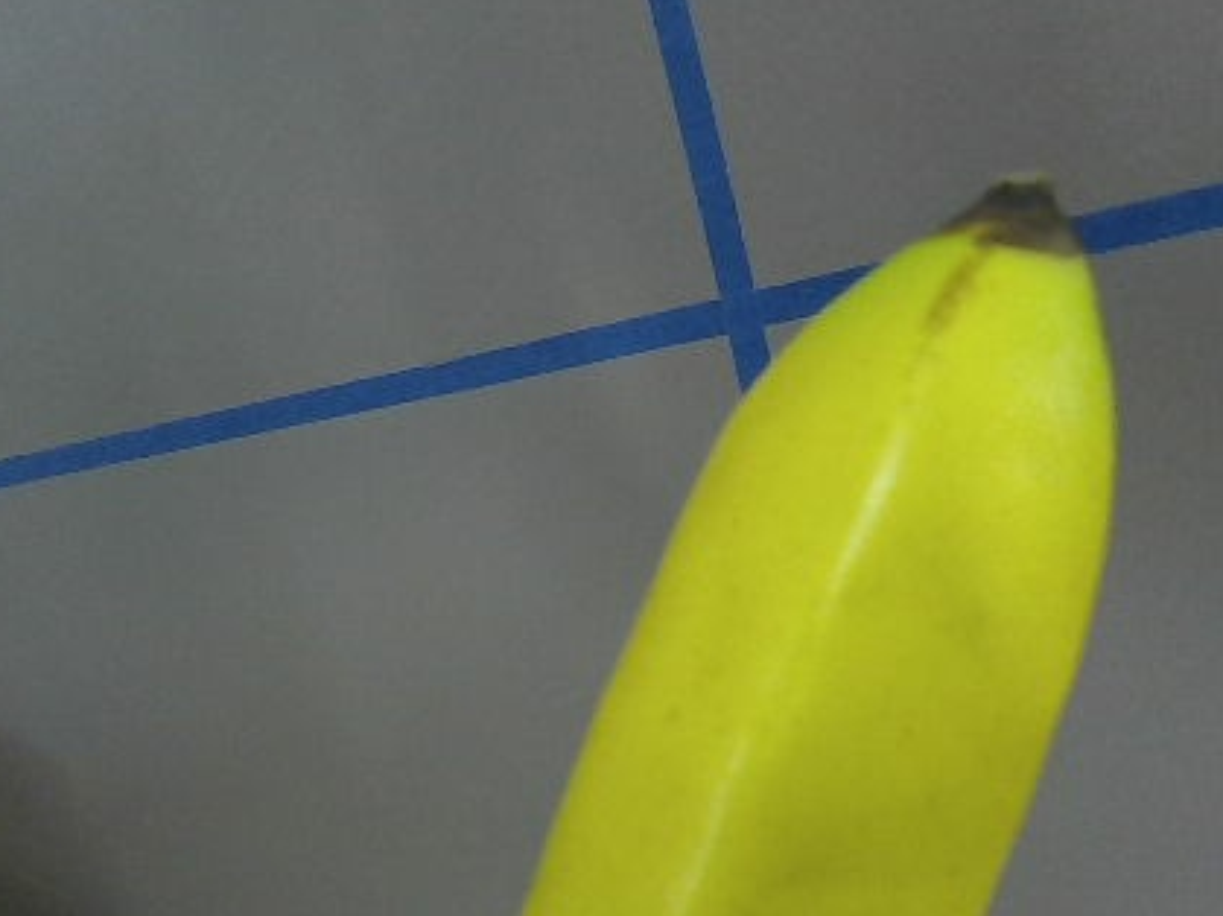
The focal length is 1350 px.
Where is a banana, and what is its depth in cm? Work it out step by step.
Position in the image: (798, 797)
Opposite edges: (629, 645), (1031, 787)
Size in pixels = √((1031 - 629)² + (787 - 645)²) = 426 px
True size ≈ 3.9 cm
Depth = focal length · true size / size in pixels = 1350 · 3.9 / 426 = 12.4 cm
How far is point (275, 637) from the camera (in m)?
0.46
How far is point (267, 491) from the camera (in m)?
0.44
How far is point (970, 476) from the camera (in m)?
0.12
